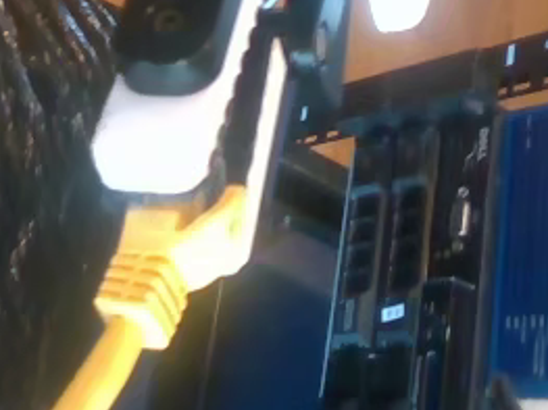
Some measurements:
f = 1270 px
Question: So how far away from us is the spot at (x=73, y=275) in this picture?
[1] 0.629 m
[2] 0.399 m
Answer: 1

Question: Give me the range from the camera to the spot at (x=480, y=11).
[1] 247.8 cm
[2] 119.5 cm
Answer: 1

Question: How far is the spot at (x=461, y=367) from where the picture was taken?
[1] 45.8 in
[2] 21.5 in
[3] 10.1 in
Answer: 2

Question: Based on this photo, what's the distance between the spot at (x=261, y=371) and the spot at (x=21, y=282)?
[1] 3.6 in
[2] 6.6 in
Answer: 2

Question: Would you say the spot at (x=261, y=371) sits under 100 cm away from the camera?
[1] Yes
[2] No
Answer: 1

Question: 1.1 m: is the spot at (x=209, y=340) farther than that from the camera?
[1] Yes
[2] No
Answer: 2

